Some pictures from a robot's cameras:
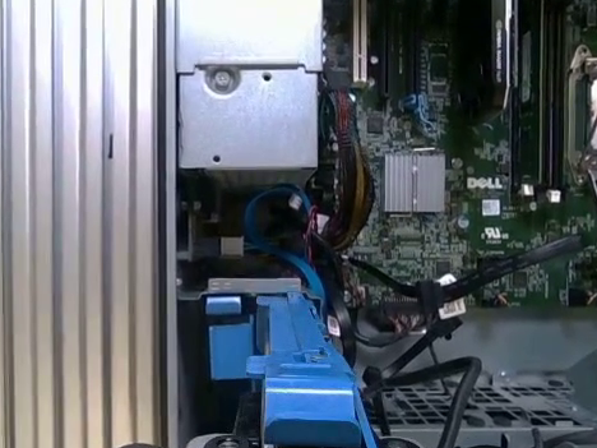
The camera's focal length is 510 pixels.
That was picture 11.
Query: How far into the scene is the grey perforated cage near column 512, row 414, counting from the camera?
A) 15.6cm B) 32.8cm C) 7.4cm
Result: B
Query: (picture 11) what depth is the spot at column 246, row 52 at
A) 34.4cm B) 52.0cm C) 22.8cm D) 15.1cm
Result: C
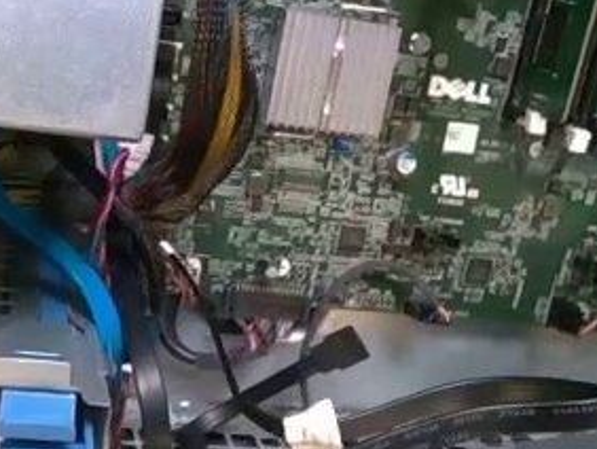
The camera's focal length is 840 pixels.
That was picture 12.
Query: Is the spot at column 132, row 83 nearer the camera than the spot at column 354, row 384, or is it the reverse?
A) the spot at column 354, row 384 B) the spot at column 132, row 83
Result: B
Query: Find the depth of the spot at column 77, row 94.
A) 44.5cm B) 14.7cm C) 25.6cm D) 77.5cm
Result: B
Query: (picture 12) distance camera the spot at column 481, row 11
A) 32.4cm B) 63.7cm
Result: A
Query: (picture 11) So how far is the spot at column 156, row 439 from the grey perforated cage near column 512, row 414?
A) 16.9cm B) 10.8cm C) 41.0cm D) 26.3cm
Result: D
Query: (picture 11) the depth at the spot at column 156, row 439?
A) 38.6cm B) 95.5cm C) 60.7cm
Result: A
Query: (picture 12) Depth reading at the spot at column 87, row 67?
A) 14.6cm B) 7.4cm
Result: A
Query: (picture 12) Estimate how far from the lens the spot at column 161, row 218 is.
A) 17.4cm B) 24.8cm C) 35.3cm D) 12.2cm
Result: B
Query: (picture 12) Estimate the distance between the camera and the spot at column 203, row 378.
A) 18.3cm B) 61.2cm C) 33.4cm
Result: C
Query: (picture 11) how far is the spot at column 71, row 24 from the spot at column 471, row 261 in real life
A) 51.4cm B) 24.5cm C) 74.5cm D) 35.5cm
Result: D
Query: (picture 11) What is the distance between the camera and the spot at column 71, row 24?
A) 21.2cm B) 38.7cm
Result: B
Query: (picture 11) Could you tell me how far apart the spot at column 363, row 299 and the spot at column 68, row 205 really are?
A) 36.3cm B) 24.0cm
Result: B
